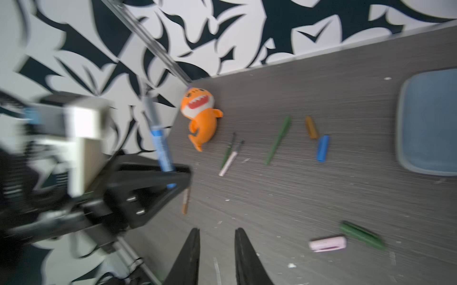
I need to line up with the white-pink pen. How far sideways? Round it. About 4 cm right.
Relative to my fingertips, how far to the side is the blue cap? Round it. Something like 24 cm right.
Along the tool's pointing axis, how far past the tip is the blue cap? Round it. It's 25 cm.
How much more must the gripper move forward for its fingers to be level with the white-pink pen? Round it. 35 cm along the approach axis.
